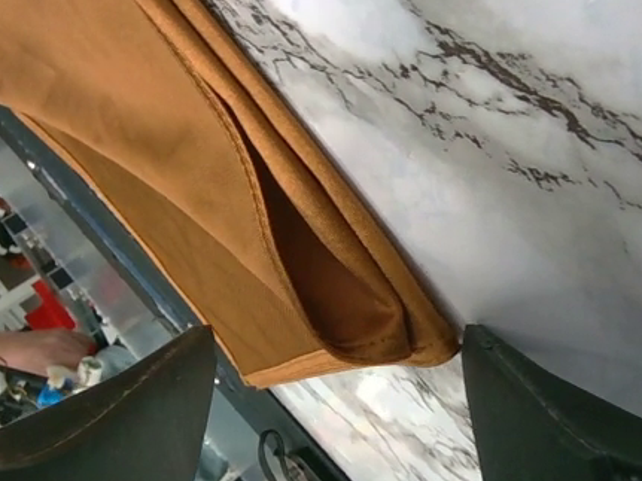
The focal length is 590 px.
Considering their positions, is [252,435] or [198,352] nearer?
[198,352]

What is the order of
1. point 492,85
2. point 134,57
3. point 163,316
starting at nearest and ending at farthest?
point 492,85, point 134,57, point 163,316

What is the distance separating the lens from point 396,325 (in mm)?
154

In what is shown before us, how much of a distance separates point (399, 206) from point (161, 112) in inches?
3.79

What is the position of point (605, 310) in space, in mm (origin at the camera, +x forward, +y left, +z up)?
(107, -54, -13)

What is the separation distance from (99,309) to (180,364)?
2.767 feet

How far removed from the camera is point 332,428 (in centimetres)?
30.9

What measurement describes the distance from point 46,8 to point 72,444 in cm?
20.2

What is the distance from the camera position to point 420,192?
130mm

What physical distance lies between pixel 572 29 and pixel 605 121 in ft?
0.047

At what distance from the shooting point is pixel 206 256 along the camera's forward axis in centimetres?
28.4

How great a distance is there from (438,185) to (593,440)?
0.064 meters

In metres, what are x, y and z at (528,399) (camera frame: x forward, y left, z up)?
(0.091, -0.033, -0.026)

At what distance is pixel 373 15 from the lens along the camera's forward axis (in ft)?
0.357

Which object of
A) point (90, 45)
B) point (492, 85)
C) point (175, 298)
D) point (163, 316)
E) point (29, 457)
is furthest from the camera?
point (163, 316)

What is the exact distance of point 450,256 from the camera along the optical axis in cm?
13.5

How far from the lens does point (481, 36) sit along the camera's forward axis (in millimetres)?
93

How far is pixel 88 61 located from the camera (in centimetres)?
22.4

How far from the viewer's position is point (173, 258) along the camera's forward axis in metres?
0.332

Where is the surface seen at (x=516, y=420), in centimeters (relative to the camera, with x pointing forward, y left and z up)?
(9.6, -3.3, -3.1)

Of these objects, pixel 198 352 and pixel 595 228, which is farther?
pixel 198 352

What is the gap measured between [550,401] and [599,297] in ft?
0.089

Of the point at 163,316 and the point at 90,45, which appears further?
the point at 163,316
